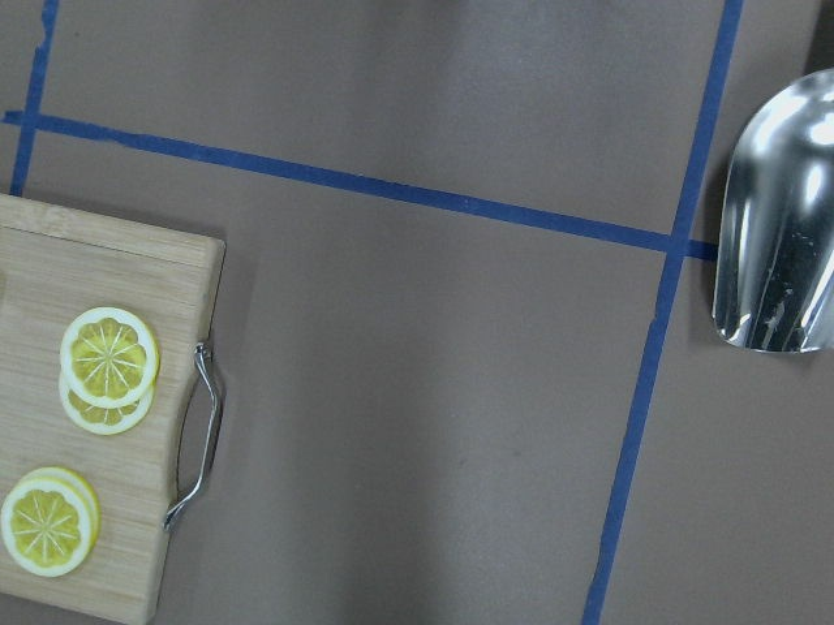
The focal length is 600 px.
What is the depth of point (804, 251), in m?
0.323
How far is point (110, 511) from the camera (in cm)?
35.9
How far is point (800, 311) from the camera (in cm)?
32.6
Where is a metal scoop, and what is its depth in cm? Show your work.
Pixel: (774, 279)
Endpoints: (773, 98), (773, 350)
Size in pixels = 350 - 98 = 252 px
Actual size ≈ 13.7 cm
Depth = focal length * actual size / size in pixels = 600 * 13.7 / 252 = 32.6 cm
